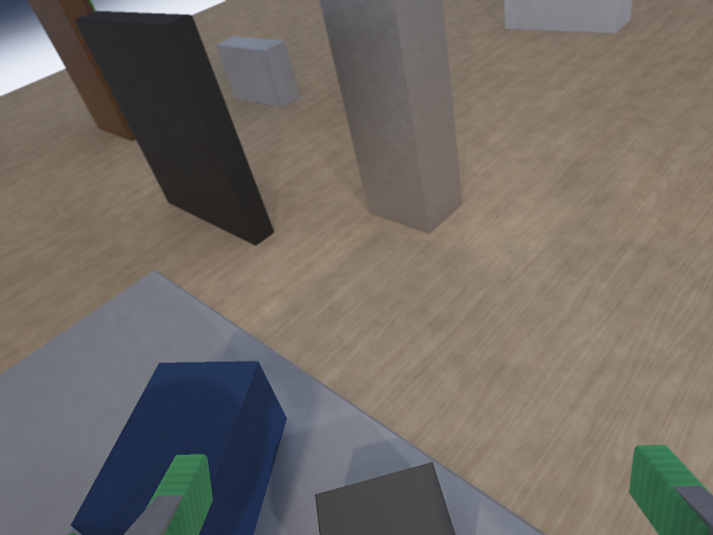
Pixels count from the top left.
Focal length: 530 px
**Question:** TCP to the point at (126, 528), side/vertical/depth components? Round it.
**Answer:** Left: 9 centimetres; down: 6 centimetres; forward: 4 centimetres

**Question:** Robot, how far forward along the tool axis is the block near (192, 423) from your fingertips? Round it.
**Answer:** Approximately 8 centimetres

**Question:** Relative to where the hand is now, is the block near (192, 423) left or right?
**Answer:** Left

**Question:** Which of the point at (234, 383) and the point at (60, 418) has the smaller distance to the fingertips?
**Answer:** The point at (234, 383)

